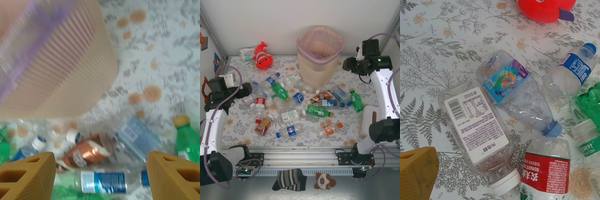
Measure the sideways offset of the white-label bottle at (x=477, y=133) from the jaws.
0.067 meters to the left
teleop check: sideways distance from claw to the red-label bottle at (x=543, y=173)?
0.019 meters to the right
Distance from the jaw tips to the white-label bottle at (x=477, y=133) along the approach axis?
0.129 meters
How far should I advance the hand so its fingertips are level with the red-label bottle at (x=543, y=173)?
0.089 meters
